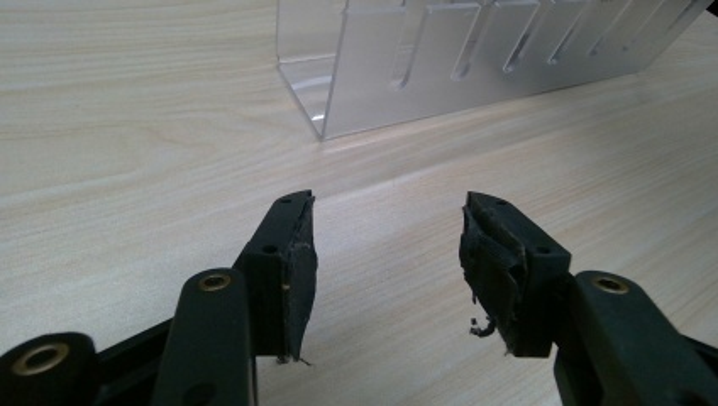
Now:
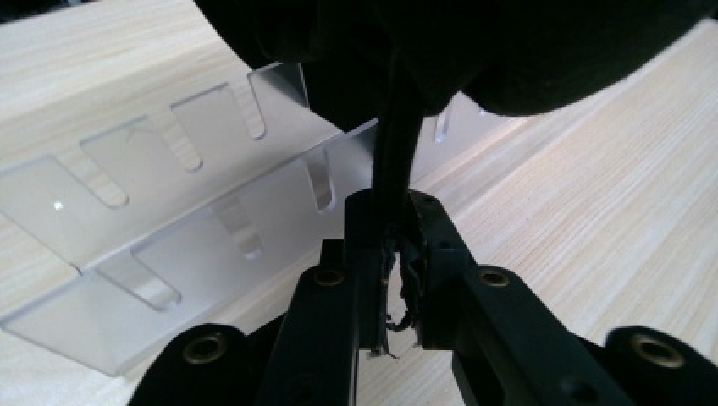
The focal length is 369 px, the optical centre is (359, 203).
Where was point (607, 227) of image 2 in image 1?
[696, 171]
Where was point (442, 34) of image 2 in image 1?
moved
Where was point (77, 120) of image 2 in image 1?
out of view
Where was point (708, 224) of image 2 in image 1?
out of view
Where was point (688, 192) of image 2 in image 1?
out of view
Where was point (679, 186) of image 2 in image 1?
out of view
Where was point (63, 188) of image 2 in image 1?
out of view
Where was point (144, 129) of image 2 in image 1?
out of view
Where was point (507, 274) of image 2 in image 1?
on the gripper
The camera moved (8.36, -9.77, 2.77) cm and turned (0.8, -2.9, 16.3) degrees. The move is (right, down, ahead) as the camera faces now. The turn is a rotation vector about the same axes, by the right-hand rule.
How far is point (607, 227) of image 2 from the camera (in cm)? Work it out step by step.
Same point in image 1: (696, 171)
Lens distortion: small
Without the rotation = (696, 171) rotated by (-0.8, 2.9, -16.3) degrees = (707, 75)
Shift in y = 75 − 227 = -152 px
Pixels from centre = 75 − 203 = -128 px
Depth = (focal length × move down − pixels from centre × move ahead) ÷ shift = (369 × (-9.77) − (-128) × 2.77) ÷ (-152) = (-3605.13 − (-354.56)) ÷ (-152) = -3250.57 ÷ (-152) = 21.4 cm
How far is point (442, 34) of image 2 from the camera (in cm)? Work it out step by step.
Same point in image 1: it moved, so can't triangulate
Depth ≈ 5.3 cm
